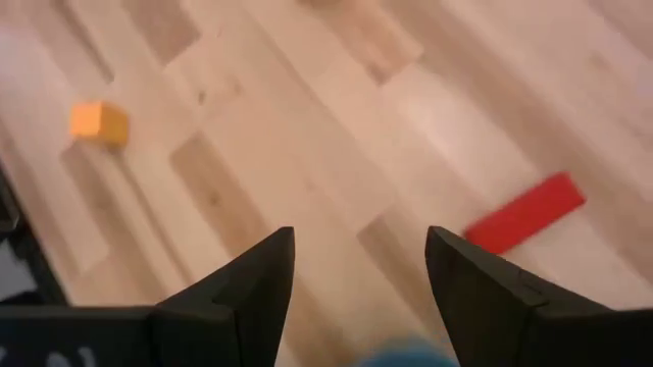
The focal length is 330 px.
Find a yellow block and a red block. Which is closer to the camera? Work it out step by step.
Yellow block: pixel (98, 120), depth ≈ 27.1 cm
Red block: pixel (554, 198), depth ≈ 21.9 cm
Comparison: 21.9 < 27.1
Answer: red block
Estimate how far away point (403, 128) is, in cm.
25.7
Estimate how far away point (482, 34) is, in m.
0.255
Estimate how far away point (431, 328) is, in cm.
23.5
